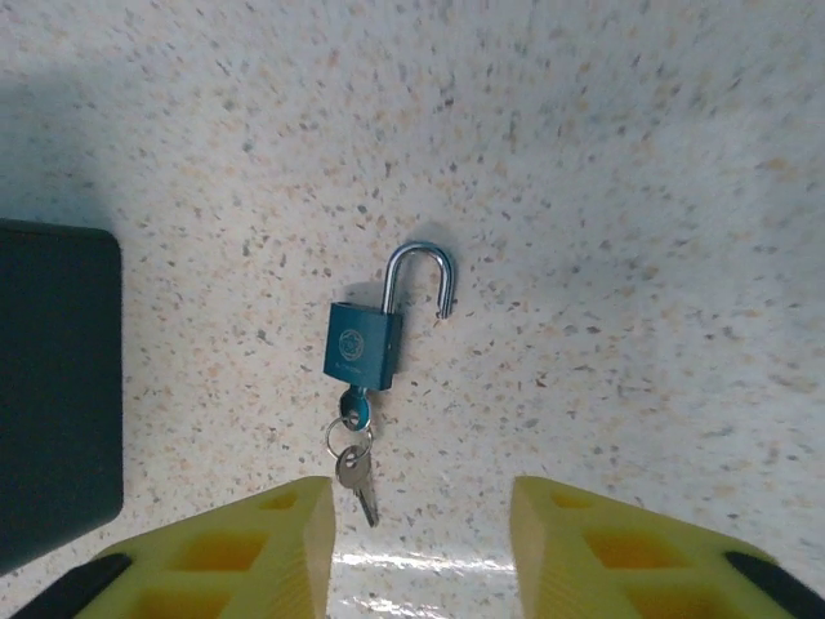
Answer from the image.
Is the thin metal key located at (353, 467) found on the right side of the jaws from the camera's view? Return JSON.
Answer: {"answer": false}
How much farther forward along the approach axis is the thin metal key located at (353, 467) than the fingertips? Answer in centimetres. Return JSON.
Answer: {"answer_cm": 5.9}
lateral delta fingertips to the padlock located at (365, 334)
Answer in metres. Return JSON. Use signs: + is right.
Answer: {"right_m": -0.017}
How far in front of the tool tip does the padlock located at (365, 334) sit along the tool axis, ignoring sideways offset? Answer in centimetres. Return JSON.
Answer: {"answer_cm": 7.1}
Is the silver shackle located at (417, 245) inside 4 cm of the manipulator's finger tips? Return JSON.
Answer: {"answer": false}
